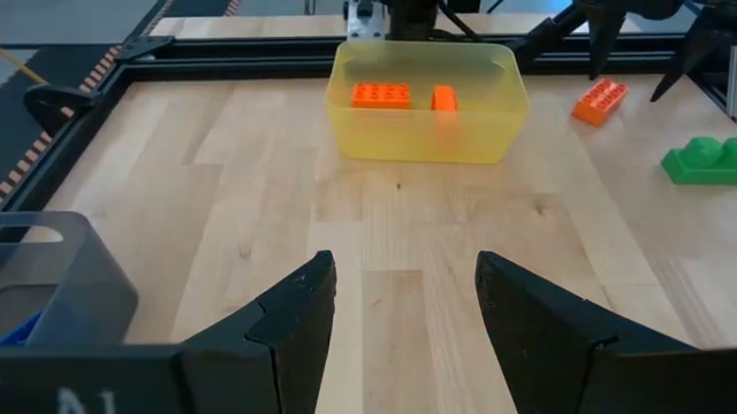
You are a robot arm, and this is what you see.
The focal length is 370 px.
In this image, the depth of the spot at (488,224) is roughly 32.7 cm.
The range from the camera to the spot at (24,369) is 3.5 cm.
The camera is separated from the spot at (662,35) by 49.3 cm.
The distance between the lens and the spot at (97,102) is 41.2 cm.
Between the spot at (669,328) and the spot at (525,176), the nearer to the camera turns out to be the spot at (669,328).
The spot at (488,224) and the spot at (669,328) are 14.7 cm apart.
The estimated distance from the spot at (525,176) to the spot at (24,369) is 37.9 cm.
